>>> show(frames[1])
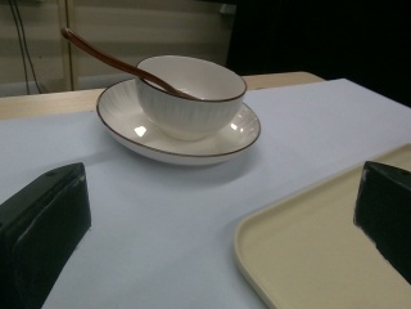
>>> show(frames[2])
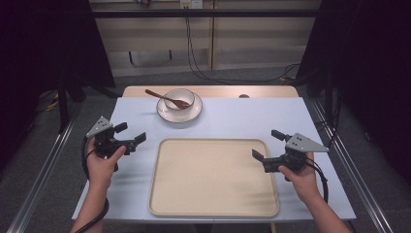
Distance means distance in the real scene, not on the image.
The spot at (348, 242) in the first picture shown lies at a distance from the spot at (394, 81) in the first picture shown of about 122 cm.
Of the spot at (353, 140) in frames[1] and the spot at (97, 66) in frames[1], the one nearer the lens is the spot at (353, 140) in frames[1].
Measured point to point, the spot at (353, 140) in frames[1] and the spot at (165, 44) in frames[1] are 144 cm apart.
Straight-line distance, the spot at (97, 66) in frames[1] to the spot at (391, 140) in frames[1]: 138 cm.
